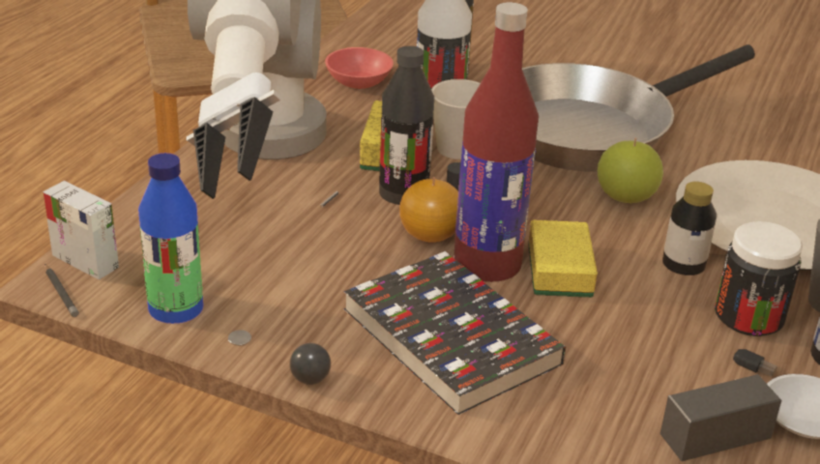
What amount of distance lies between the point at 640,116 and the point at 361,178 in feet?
1.332

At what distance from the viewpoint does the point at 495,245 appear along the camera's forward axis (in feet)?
4.178

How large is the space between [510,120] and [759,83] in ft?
2.237

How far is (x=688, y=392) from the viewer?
108.7 cm

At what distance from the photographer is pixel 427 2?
5.052 feet

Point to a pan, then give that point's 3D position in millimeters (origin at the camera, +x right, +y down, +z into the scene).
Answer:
[606, 107], at (269, -170, 1642)

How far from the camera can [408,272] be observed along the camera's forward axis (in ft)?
4.163

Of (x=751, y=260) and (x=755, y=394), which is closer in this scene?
(x=755, y=394)

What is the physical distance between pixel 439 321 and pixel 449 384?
0.095 metres

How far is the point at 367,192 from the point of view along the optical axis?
4.729 ft

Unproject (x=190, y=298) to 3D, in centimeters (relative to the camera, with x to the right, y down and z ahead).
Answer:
(-22.1, 6.7, 121.0)

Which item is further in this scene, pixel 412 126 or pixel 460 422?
pixel 412 126

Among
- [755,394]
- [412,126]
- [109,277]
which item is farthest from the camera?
[412,126]

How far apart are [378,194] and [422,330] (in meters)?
0.292

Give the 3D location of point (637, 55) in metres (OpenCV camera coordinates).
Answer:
(0.341, -0.264, 1.796)

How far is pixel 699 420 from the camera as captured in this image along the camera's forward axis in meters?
1.059

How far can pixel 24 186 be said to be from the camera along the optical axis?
2.844 m

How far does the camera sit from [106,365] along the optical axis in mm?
2320
